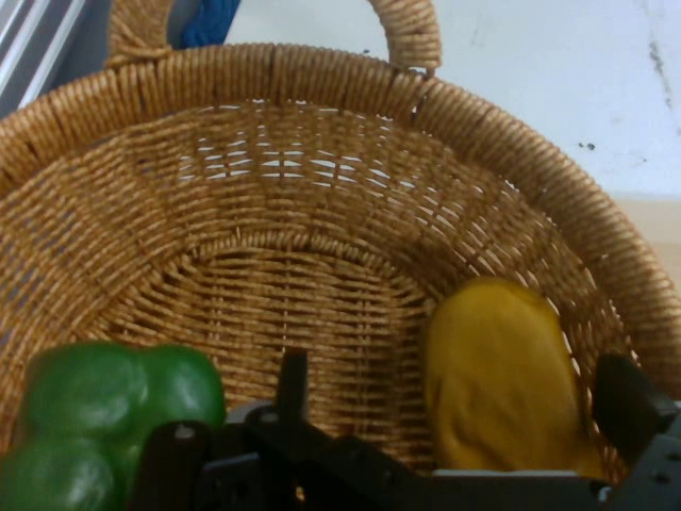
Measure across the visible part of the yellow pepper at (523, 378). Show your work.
True size ≈ 4.6 cm
Endpoints: (425, 382), (580, 376)
Size in pixels = √((580 − 425)² + (382 − 376)²) = 155 px
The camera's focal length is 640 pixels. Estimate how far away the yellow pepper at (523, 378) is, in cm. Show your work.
Depth = focal length × true size / size in pixels = 640 × 4.6 / 155 = 19.0 cm
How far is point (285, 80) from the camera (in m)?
0.222
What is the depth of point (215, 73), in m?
0.220
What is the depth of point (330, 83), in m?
0.221
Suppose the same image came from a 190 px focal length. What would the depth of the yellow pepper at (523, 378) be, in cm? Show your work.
Depth = focal length × true size / size in pixels = 190 × 4.6 / 155 = 5.6 cm
